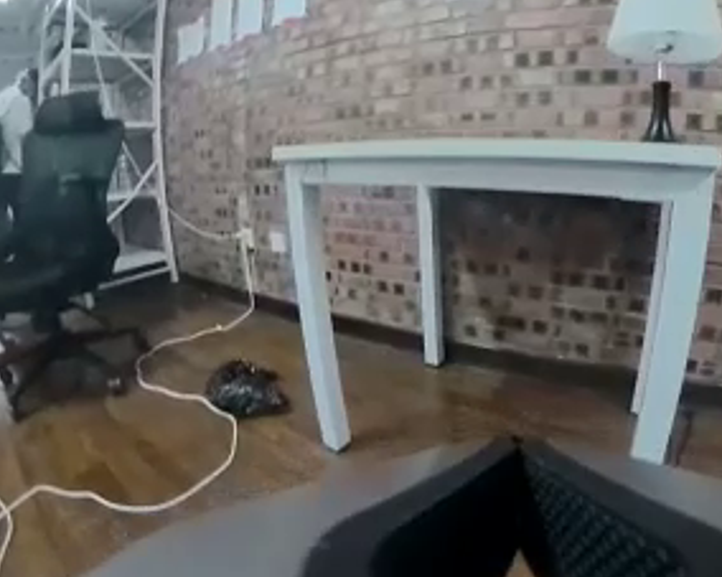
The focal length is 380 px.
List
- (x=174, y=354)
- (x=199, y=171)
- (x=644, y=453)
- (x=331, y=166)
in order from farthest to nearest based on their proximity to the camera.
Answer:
(x=199, y=171)
(x=174, y=354)
(x=331, y=166)
(x=644, y=453)

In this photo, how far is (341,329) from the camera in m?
1.728

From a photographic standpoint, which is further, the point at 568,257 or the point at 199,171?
the point at 199,171

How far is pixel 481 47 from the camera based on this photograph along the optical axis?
101.1cm

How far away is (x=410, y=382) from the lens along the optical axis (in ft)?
4.295

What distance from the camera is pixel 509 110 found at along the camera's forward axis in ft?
3.314

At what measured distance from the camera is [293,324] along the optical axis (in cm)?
188.7

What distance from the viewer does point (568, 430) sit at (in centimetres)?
92.4

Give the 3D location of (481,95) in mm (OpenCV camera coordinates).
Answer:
(338, -599, 1056)

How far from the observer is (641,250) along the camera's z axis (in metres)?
0.860

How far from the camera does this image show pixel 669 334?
1.330 ft

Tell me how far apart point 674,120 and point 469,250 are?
751 millimetres

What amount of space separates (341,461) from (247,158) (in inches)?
57.09

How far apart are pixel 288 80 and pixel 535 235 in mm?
1231

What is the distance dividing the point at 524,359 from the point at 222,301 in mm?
1678

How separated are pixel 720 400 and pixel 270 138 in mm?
2016

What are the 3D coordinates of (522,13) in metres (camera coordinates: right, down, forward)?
(0.415, -0.819, 0.898)

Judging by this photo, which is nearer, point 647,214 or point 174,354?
point 647,214

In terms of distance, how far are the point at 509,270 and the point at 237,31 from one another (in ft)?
5.691

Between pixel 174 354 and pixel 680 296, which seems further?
pixel 174 354

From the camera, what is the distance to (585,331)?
1.037m

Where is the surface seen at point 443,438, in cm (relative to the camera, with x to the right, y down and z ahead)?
(20.3, 41.1, 101.0)

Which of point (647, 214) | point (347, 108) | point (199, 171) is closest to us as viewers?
point (647, 214)
